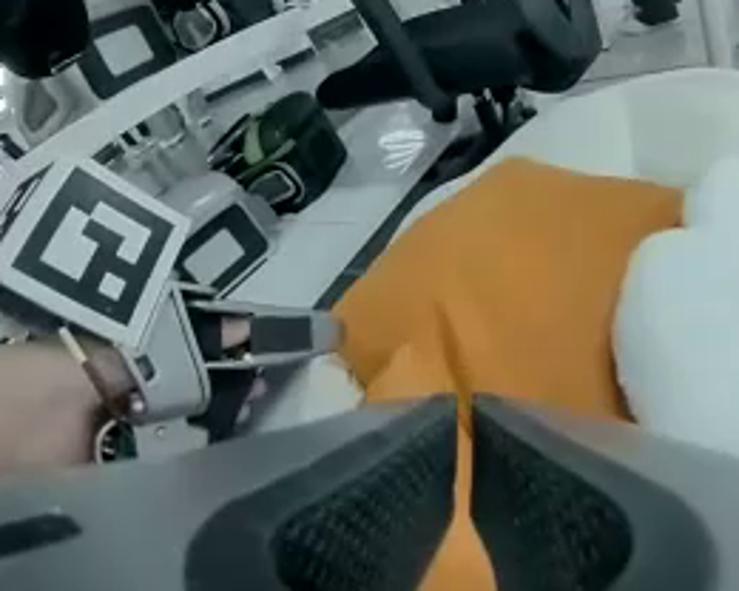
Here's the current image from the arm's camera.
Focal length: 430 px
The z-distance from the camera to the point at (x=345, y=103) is 858 mm.
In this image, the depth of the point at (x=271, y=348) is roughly 238 mm.
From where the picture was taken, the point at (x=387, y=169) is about 1154 mm away.
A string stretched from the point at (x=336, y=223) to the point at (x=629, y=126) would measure 711 mm.
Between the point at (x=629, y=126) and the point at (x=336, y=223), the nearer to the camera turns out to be the point at (x=629, y=126).
